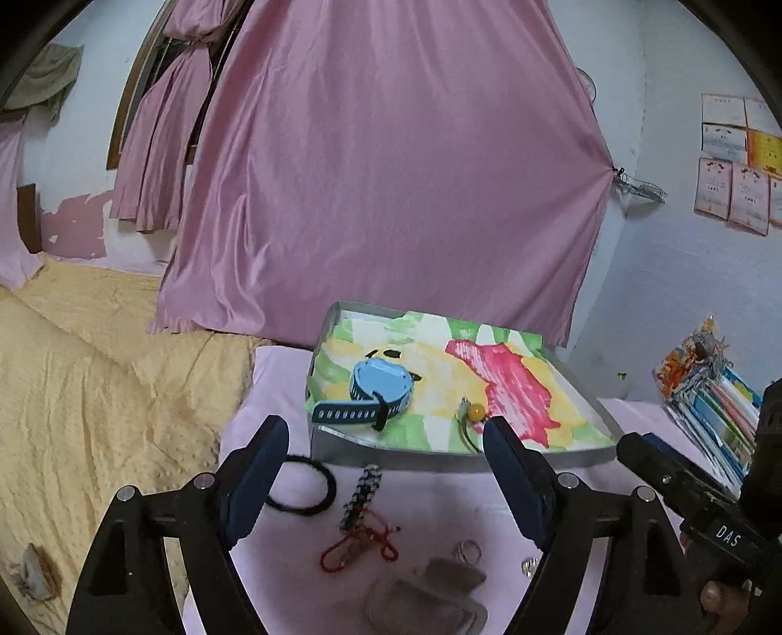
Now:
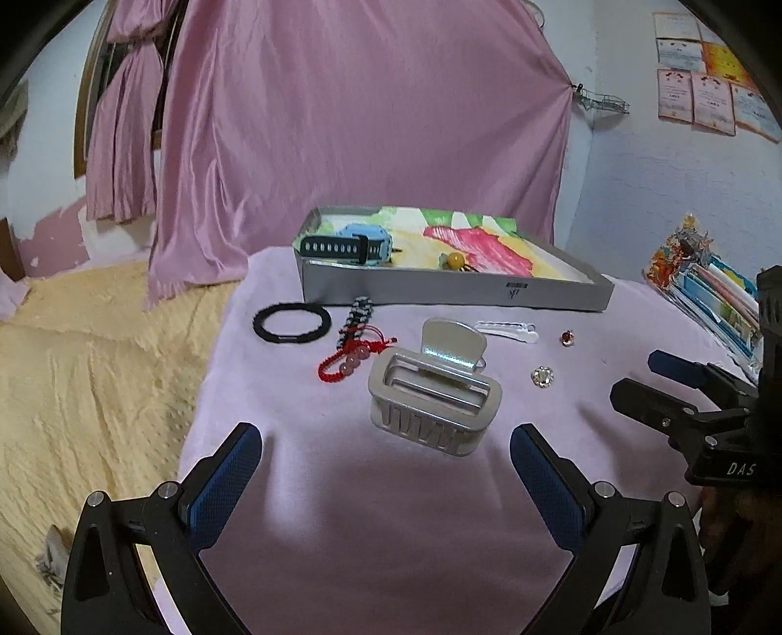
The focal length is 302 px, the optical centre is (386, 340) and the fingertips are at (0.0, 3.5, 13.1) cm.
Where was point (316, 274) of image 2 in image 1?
[327, 439]
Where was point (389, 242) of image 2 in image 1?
[410, 387]
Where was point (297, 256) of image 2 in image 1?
[309, 419]
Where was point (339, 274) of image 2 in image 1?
[351, 445]
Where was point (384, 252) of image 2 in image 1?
[404, 404]
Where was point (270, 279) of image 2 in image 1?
[278, 402]
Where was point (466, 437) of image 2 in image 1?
out of view
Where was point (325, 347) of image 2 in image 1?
[328, 525]
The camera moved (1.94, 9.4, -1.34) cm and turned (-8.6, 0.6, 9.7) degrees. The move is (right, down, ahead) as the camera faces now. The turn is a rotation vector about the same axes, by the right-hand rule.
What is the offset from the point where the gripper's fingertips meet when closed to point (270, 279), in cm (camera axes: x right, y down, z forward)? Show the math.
Same point in image 1: (278, 402)
Lens distortion: too large to triangulate
Estimated depth ≈ 26.6 cm
Right of the camera ≈ -11.0 cm
Down from the camera ≈ -5.8 cm
From the fingertips = (right, down, depth) − fingertips = (-11.0, -5.8, 26.6) − (0.0, 3.5, 13.1) = (-11.0, -9.3, 13.5) cm
Would the fingertips close on that exact spot? no
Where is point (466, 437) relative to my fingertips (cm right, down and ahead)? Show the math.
Same point in image 1: out of view, so can't triangulate
Estimated depth ≈ 12.3 cm
Right of the camera ≈ 3.4 cm
Down from the camera ≈ 4.2 cm
From the fingertips = (right, down, depth) − fingertips = (3.4, 4.2, 12.3) − (0.0, 3.5, 13.1) = (3.4, 0.7, -0.8) cm
Would the fingertips close on that exact spot? maybe
